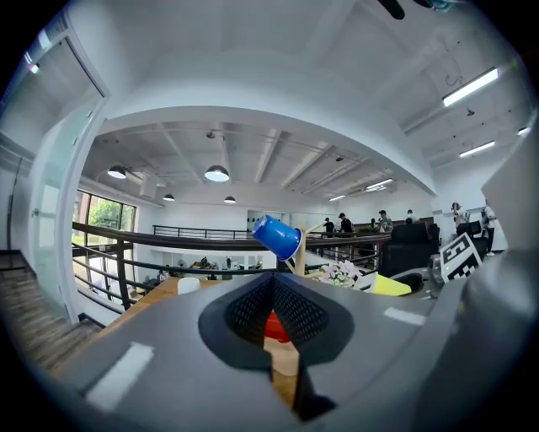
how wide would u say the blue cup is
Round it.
About 5 centimeters.
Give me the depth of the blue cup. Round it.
About 21 centimeters.
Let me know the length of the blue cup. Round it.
About 9 centimeters.
